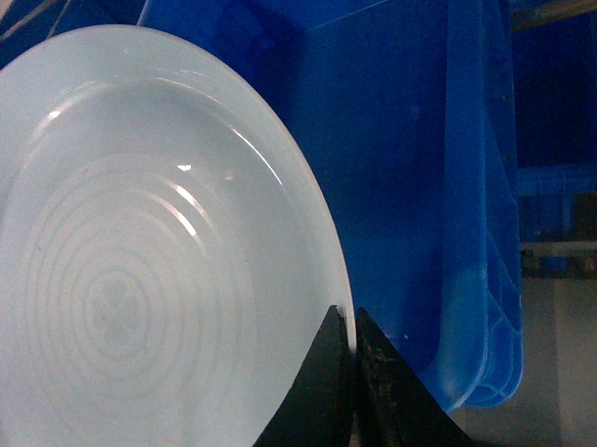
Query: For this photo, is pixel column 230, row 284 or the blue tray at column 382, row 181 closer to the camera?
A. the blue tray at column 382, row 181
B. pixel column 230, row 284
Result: B
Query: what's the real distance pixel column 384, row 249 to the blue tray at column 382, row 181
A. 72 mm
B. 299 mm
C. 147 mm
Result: A
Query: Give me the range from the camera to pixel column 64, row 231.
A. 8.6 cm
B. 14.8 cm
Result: B
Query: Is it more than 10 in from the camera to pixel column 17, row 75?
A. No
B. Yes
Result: A
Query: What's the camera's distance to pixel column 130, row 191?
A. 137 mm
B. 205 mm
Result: A
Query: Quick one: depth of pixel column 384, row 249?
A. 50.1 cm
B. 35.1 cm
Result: B
